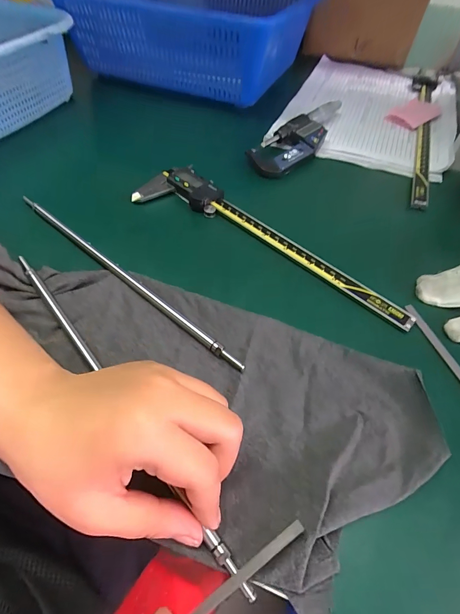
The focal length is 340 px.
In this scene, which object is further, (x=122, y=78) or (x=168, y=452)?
(x=122, y=78)

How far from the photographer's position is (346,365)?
9.13 inches

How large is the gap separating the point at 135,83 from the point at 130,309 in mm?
413

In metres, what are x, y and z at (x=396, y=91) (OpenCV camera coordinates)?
(0.246, -0.319, 0.498)

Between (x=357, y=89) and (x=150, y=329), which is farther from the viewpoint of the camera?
(x=357, y=89)

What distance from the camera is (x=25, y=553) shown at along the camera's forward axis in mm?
302

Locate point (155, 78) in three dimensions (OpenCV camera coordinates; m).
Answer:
(-0.107, -0.326, 0.479)

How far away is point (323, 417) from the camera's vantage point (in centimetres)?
21.2

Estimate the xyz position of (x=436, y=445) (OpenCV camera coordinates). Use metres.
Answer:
(0.123, 0.083, 0.200)

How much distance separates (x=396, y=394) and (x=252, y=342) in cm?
10.0

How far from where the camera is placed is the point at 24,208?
0.327m

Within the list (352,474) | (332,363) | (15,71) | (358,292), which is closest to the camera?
(352,474)

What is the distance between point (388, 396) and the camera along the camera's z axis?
0.219 metres

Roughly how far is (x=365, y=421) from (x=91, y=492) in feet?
0.522

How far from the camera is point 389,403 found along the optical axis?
0.217m

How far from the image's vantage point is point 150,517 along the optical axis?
0.523 ft

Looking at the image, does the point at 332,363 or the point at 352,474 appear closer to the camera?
the point at 352,474

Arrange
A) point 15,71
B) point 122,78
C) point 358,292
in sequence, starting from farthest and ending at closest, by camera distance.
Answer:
point 122,78
point 15,71
point 358,292

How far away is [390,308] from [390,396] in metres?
0.075

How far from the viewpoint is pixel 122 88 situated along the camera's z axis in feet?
1.623

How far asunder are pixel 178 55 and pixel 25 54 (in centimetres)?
17.8

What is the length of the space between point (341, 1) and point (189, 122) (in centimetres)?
28.5

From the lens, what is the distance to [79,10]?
0.403 meters
